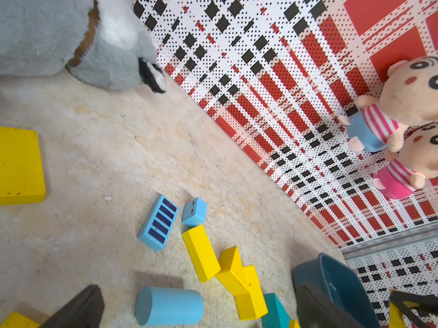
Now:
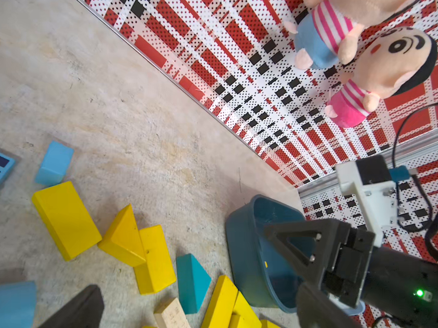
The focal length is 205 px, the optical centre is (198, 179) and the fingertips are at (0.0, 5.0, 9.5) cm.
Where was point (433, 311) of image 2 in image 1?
out of view
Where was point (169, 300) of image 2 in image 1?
out of view
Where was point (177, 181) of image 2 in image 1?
[252, 231]
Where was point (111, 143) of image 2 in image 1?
[213, 198]
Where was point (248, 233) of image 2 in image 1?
[319, 287]
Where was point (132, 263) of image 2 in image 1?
[236, 292]
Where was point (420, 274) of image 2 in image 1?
out of view
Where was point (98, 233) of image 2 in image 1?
[218, 265]
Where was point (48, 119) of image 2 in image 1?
[183, 180]
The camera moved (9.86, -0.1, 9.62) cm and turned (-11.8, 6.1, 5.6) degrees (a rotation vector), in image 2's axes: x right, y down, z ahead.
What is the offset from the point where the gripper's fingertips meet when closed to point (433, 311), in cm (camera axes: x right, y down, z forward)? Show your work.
In image 1: out of view, so can't triangulate
Depth by eye ≈ 16.1 cm
Right of the camera ≈ 18.6 cm
Down from the camera ≈ 9.8 cm
Offset = (right, down, depth) − fingertips = (18.6, 9.8, 16.1) − (0.0, 5.0, 9.5) = (18.6, 4.8, 6.6) cm
Between the fingers? no
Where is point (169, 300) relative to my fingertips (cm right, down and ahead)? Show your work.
In image 1: out of view, so can't triangulate
Depth by eye ≈ 22.3 cm
Right of the camera ≈ -3.1 cm
Down from the camera ≈ 12.5 cm
Offset = (right, down, depth) − fingertips = (-3.1, 12.5, 22.3) − (0.0, 5.0, 9.5) = (-3.1, 7.5, 12.8) cm
Between the fingers? no
